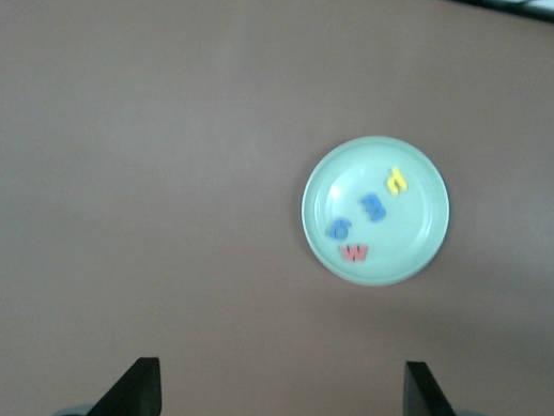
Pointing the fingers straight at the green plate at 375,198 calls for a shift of 4 inches right and 2 inches up.
